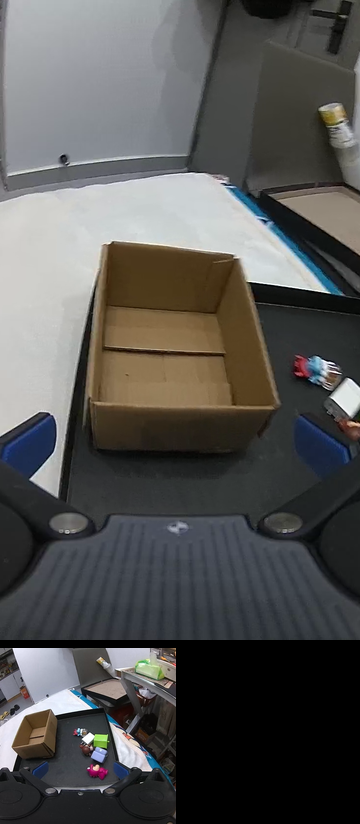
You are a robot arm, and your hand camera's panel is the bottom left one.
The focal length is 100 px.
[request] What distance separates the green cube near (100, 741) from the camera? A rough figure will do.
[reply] 33 cm
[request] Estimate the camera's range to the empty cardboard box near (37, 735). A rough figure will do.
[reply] 45 cm
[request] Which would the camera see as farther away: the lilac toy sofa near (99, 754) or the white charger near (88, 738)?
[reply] the white charger
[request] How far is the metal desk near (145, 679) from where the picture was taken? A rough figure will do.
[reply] 24 cm
